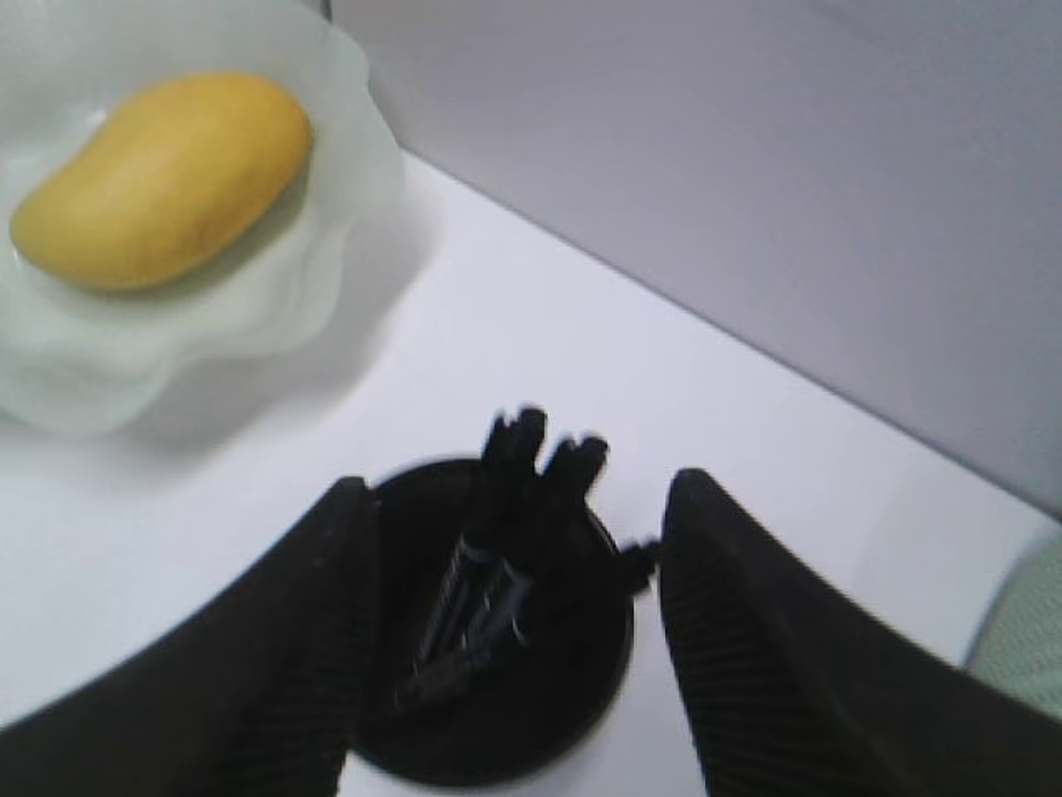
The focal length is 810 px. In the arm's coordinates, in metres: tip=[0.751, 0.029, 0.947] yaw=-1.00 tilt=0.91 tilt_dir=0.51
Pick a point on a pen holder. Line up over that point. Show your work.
Pen holder: at (548, 718)
Going straight down, the gripper lands at: (481, 661)
Error right in the image ≈ 0.020 m
Error up in the image ≈ -0.014 m
Image right, in the arm's axes = (cos(yaw), sin(yaw)) = (cos(-1.00), sin(-1.00)) = (0.540, -0.841)
Image up, in the arm's axes = (-sin(yaw), cos(yaw)) = (0.841, 0.540)
Move = error right × image right + error up × image up = 0.020 × (0.540, -0.841) + (-0.014) × (0.841, 0.540) = (-0.001, -0.024) m
Goal = tip + move = (0.751, 0.029) + (-0.001, -0.024) = (0.750, 0.005) m
Distance to move = √((-0.001)² + (-0.024)²) = 0.024 m
Lined up before moving (within 0.02 m)? 0.024 ≥ 0.02, so no
